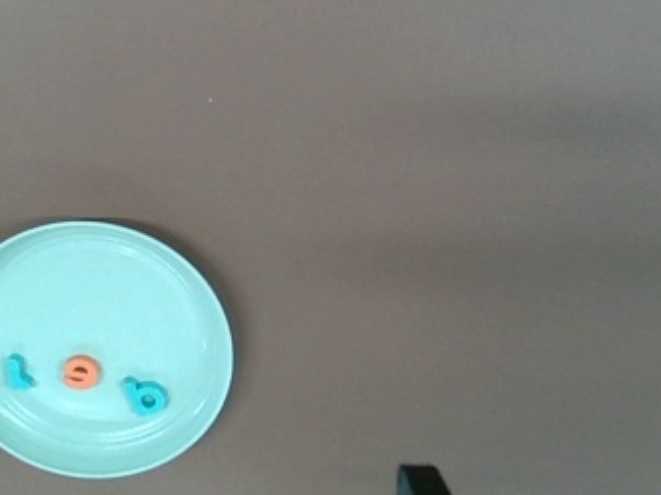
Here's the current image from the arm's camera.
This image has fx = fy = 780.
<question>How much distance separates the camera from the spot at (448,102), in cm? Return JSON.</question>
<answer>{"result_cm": 50.6}</answer>
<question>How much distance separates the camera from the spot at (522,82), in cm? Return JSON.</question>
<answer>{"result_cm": 50.7}</answer>
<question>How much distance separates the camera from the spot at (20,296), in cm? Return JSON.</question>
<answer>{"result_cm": 51.8}</answer>
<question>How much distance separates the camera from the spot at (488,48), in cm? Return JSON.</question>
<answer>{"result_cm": 49.7}</answer>
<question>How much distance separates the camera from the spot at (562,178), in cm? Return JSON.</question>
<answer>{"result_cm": 53.3}</answer>
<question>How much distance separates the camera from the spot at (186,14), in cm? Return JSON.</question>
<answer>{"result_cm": 46.8}</answer>
